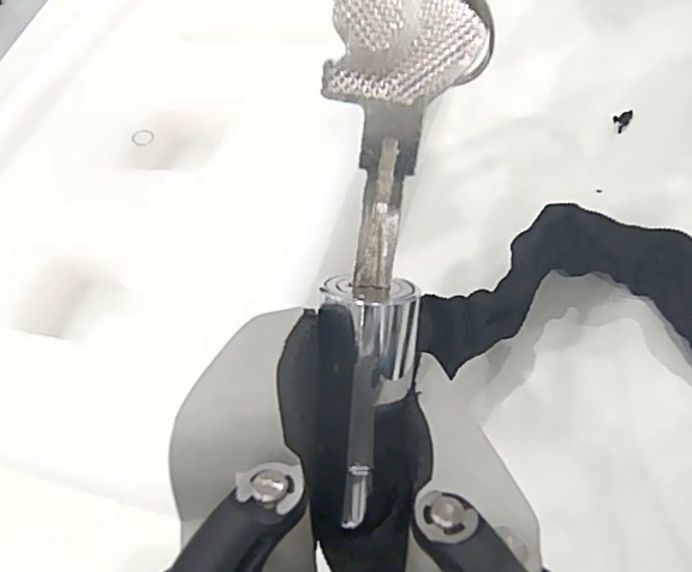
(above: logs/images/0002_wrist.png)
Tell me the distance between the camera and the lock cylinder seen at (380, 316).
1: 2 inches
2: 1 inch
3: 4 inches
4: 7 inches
3: 4 inches
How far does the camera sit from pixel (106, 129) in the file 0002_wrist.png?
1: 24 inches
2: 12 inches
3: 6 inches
2: 12 inches
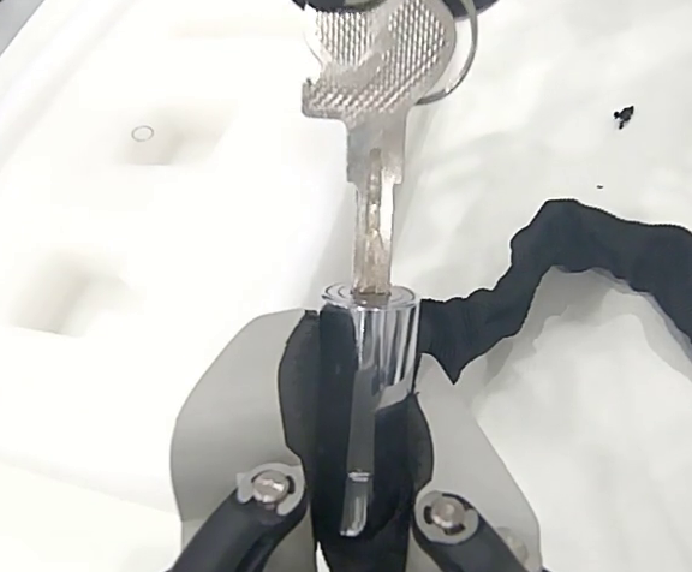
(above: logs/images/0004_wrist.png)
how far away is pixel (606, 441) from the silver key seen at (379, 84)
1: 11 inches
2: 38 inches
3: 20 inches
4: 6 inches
4: 6 inches
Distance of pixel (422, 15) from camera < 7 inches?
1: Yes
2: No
1: Yes
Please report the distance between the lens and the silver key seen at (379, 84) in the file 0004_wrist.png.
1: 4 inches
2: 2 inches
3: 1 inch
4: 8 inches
1: 4 inches
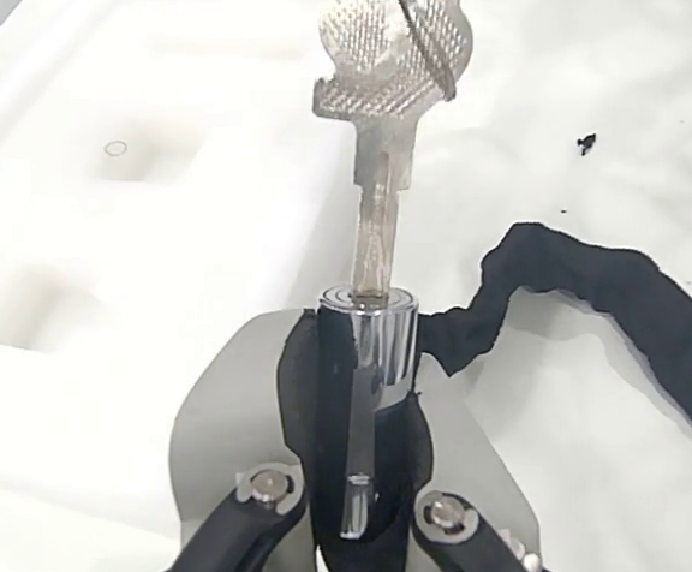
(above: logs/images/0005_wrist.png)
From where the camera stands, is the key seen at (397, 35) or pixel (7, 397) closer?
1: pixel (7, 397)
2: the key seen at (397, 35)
2: the key seen at (397, 35)
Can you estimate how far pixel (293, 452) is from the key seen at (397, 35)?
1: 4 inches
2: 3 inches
2: 3 inches
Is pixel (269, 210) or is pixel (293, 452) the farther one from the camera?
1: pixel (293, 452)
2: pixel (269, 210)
2: pixel (269, 210)
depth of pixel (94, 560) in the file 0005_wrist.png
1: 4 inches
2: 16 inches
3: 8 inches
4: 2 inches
3: 8 inches
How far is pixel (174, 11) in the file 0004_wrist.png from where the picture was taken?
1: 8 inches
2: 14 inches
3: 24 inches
2: 14 inches
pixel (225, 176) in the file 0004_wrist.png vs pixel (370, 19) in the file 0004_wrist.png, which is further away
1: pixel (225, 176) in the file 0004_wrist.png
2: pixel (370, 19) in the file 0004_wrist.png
1: pixel (225, 176) in the file 0004_wrist.png
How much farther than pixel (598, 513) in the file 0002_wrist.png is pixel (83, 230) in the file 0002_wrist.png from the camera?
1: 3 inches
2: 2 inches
1: 3 inches
